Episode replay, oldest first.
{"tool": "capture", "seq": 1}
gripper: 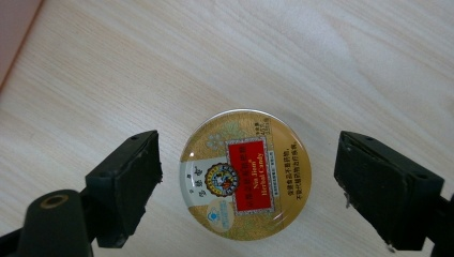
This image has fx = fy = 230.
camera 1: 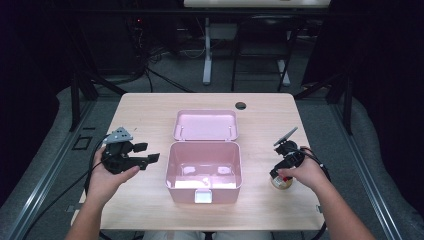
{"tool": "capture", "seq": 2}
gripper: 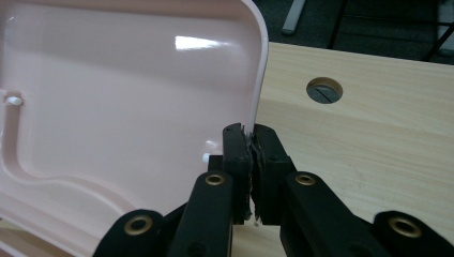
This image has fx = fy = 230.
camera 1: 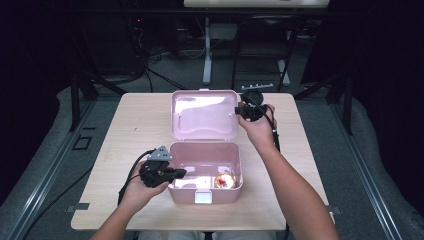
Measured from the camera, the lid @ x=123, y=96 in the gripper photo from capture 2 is 195mm away.
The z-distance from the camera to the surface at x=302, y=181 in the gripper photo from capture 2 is 72mm.
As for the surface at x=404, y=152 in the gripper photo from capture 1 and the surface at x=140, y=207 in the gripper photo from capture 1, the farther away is the surface at x=404, y=152 in the gripper photo from capture 1.
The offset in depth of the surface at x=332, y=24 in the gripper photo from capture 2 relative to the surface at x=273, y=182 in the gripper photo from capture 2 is 1214mm.
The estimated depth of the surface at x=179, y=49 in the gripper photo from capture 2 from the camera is 178mm.
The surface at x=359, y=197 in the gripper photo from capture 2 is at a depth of 255mm.
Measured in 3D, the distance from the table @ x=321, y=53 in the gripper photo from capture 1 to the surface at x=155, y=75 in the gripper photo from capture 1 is 100mm.
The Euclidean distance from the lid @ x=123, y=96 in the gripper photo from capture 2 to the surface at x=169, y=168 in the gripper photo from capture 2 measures 73mm.
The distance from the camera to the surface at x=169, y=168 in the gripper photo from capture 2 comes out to 180mm.
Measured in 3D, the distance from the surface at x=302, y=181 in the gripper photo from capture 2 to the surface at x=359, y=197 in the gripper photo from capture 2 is 228mm.
